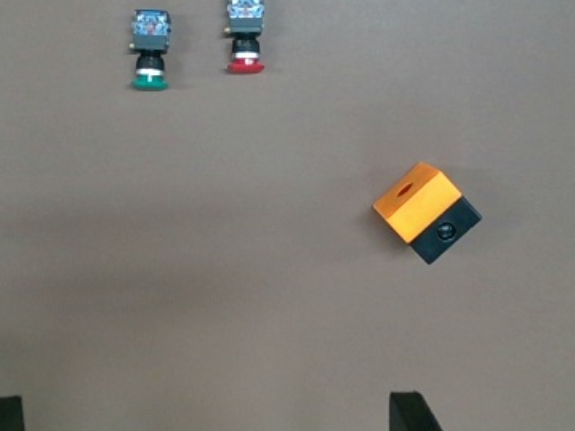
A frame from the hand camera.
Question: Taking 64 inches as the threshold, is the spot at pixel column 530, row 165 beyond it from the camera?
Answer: No

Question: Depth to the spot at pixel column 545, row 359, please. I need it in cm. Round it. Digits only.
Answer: 74

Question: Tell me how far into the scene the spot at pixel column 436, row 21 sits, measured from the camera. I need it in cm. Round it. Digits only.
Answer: 65

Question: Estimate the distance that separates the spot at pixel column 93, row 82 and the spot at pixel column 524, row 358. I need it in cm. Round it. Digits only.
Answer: 58

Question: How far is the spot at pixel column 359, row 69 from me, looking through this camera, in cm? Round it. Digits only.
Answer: 66

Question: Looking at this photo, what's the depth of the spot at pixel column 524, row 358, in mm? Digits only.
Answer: 739

